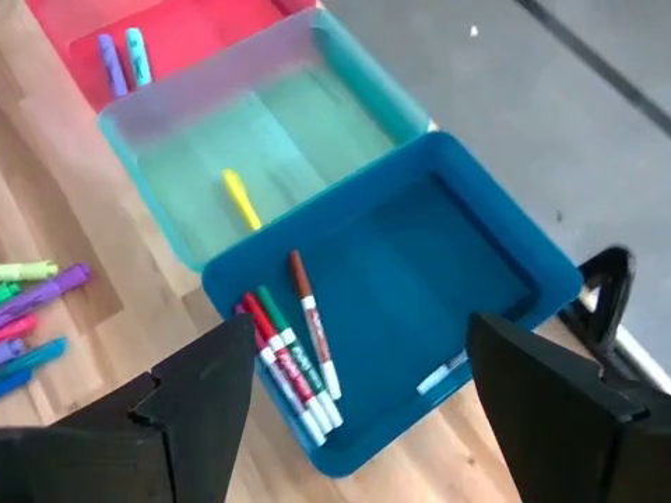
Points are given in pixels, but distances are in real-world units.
The straight-line distance between the spot at pixel <232, 67> and the spot at pixel <113, 180> is 16.6 cm.
Of the spot at pixel <197, 245> and the spot at pixel <271, 21>, the one sitting further away is the spot at pixel <271, 21>.
The photo places the spot at pixel <373, 80> at a depth of 45.7 cm.
